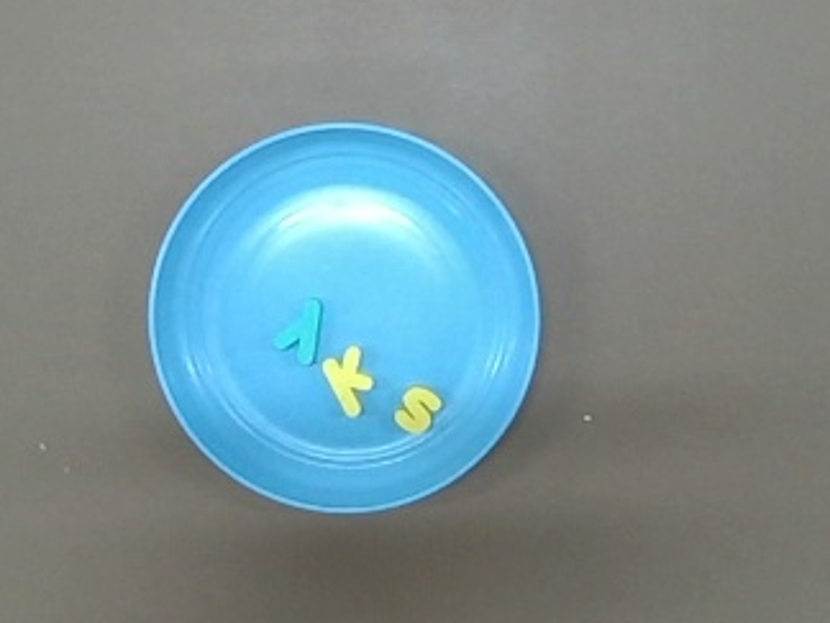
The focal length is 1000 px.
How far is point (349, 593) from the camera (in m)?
0.534
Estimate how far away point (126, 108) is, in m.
0.522
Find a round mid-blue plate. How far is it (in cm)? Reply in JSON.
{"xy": [347, 311], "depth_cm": 51.8}
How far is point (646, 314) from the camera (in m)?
0.517
